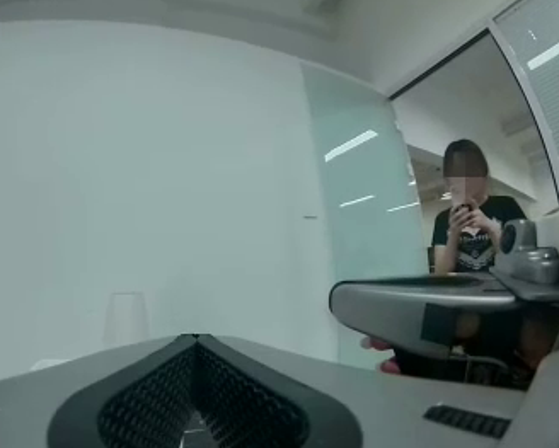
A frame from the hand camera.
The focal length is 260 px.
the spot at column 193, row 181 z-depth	1.062 m
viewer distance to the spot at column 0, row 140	0.622 m
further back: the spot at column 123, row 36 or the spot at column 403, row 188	the spot at column 403, row 188
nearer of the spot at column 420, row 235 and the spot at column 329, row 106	the spot at column 329, row 106
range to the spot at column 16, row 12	0.740 m
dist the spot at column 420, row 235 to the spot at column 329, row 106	1.038 m
